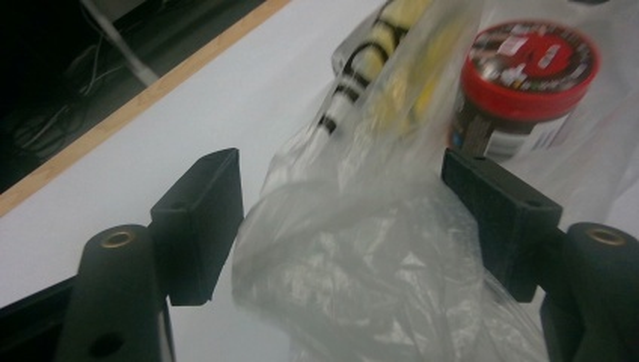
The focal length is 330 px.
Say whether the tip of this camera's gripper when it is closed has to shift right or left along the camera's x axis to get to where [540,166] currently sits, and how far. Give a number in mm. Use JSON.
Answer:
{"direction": "right", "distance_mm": 135}

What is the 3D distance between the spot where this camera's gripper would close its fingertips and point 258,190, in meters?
0.153

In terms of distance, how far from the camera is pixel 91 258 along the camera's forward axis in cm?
6.3

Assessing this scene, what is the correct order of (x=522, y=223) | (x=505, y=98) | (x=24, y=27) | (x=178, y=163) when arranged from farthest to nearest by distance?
1. (x=24, y=27)
2. (x=178, y=163)
3. (x=505, y=98)
4. (x=522, y=223)

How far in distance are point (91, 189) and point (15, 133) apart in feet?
5.323

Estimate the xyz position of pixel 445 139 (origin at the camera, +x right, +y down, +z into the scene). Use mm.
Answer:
(90, -30, 234)

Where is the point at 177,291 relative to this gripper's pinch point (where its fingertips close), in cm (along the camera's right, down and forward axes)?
(-4.5, 2.5, -3.2)

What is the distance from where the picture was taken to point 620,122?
225 millimetres

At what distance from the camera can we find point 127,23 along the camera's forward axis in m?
1.648

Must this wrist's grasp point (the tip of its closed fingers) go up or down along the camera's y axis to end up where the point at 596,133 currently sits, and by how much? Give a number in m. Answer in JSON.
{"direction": "up", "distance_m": 0.035}

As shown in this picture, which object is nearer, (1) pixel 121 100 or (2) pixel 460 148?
(2) pixel 460 148

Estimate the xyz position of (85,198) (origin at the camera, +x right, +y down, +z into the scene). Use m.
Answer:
(-0.204, 0.015, 0.282)

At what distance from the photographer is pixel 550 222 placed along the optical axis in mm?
73

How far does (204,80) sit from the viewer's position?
0.342 m

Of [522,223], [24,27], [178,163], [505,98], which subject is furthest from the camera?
[24,27]

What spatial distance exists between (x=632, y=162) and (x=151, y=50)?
181.6 cm

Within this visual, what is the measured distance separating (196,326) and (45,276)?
0.136 m

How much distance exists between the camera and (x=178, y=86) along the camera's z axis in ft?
1.132

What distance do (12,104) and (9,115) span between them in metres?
0.055

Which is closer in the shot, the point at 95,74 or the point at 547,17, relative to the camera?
the point at 547,17

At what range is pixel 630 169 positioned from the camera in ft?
0.678

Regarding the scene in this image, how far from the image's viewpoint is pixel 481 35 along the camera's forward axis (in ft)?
0.627

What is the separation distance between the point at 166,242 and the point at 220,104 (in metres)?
0.263

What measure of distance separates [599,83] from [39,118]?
1.910 m

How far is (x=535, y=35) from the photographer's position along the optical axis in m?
0.181

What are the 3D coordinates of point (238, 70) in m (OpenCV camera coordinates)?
(-0.084, -0.116, 0.340)

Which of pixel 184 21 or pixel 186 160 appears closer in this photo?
pixel 186 160
